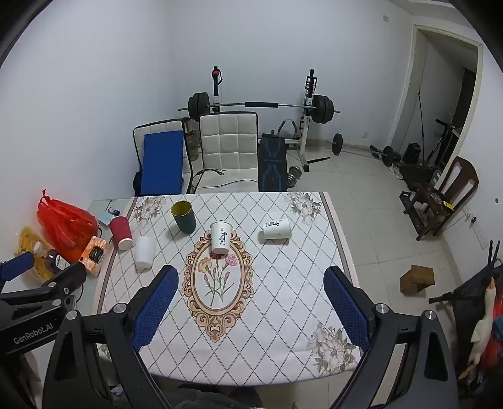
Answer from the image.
Quick check: width of the white printed cup seen at <221, 237>? Round it. 6 cm
Looking at this picture, how long is the dark green cup seen at <184, 216>? Round it. 12 cm
Tell me the distance from the viewpoint to the red paper cup seen at <121, 232>. Round it. 58 cm
I want to know how far the white printed cup seen at <221, 237> is from the camera. Round it. 58 cm
Tell me the distance between the camera and the plain white cup seen at <144, 252>. Round it. 54 cm
What's the span of the white printed cup seen at <221, 237> along its longest direction? Round it. 10 cm
